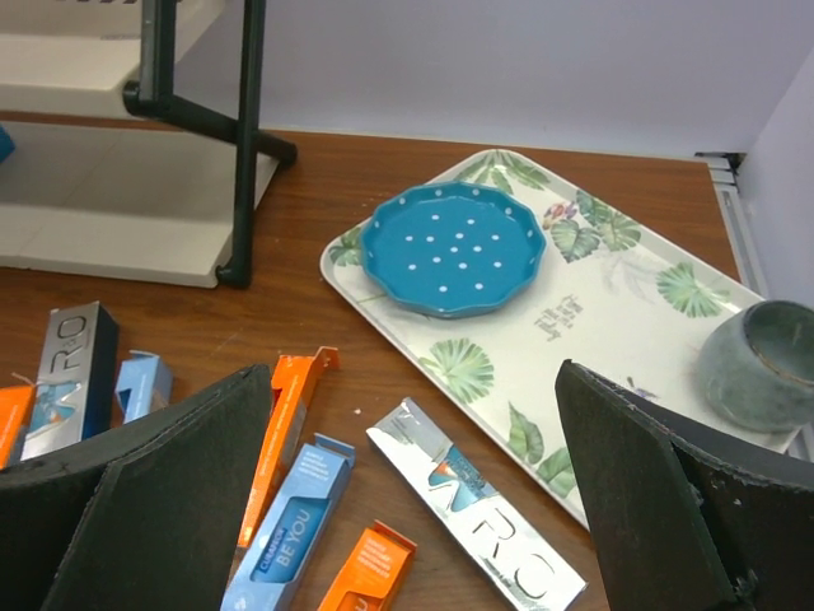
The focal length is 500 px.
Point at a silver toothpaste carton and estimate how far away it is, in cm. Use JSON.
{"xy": [529, 573], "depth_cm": 33.4}
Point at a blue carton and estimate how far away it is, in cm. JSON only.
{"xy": [263, 584], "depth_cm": 34.0}
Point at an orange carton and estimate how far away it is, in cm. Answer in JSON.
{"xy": [295, 376], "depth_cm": 43.3}
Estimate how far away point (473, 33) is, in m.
0.608
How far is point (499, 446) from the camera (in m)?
0.429
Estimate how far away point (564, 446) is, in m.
0.422
